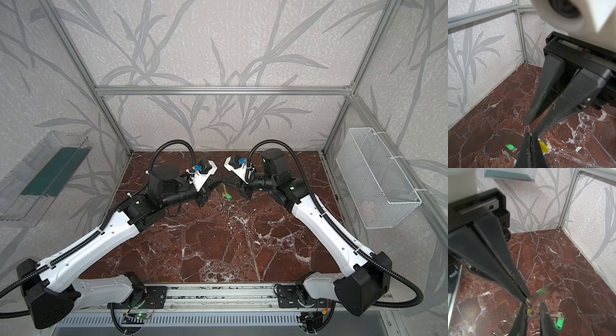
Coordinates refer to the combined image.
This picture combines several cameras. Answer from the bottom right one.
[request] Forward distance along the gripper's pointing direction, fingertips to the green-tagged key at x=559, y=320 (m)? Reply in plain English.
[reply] 0.155 m along the approach axis.
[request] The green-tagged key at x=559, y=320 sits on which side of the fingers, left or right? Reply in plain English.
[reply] Right!
